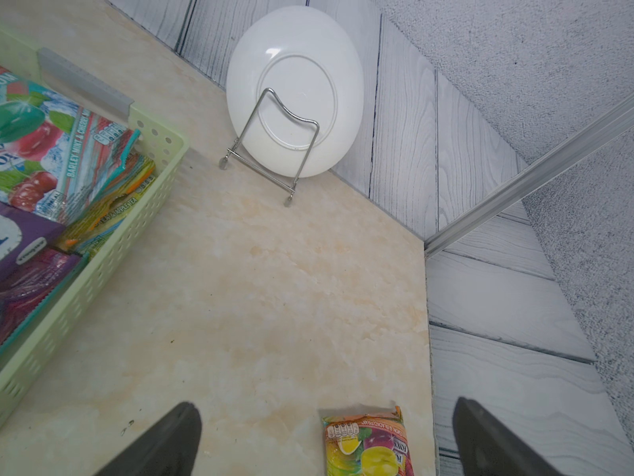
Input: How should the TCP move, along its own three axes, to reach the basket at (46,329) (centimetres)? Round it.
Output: Left by 18 cm, down by 3 cm and forward by 7 cm
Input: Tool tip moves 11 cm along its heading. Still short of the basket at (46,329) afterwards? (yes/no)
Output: No
